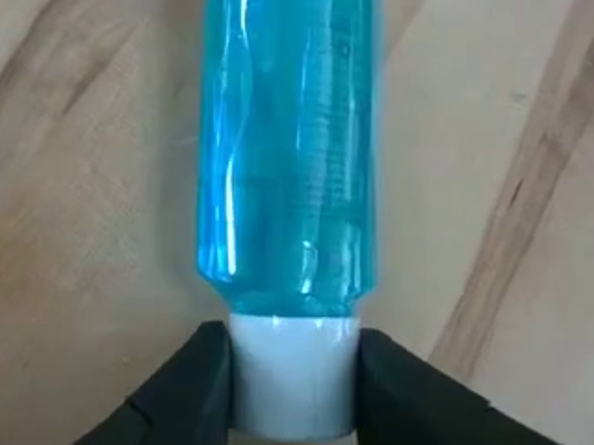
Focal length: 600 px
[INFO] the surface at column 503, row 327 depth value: 14 cm
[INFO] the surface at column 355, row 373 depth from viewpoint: 10 cm
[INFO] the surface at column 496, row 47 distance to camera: 14 cm
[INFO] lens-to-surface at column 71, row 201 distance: 10 cm
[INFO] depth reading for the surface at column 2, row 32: 9 cm
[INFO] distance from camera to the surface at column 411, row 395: 8 cm
